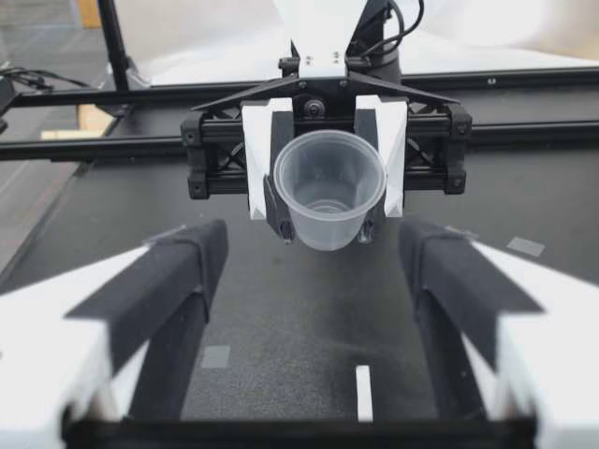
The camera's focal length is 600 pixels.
1. Say the depth of point (447,92). Answer in millimetres.
About 826 millimeters
2. Point (255,194) and point (476,171): which is further from the camera?
Point (476,171)
3. Need the closer of point (232,314) and point (21,53) to the camera.
Point (232,314)
4. Tell me how far it is between point (255,194) and point (521,163). Answer in millimetres.
About 424 millimeters
5. distance from camera to point (521,163)? Answer in millimetres.
About 654 millimeters
6. Let me know whether point (384,278) is farther from the camera than 900 millimeters. Write 1 for yes and 0 for no.
0
7. If you measured straight from point (384,278) to point (21,53) with a ruler, what would you get? Answer in millimetres.
About 3530 millimeters
8. For the log: distance between point (232,314) and point (476,171)? Answer in millimetres.
About 326 millimeters
